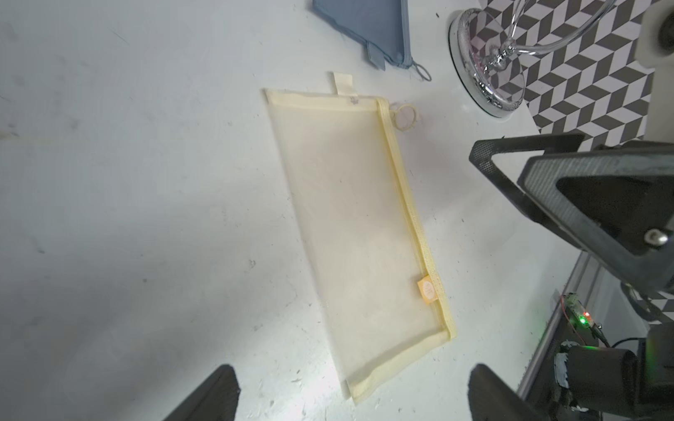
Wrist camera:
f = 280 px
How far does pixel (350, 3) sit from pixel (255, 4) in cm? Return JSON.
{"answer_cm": 10.3}
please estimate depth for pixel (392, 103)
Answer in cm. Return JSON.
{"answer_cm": 29.7}
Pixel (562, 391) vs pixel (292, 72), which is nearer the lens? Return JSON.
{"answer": "pixel (292, 72)"}
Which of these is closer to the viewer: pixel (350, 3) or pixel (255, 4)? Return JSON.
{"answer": "pixel (255, 4)"}
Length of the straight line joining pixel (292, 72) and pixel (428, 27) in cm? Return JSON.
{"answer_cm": 23.3}
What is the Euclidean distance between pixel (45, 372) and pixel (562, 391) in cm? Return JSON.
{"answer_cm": 42.3}
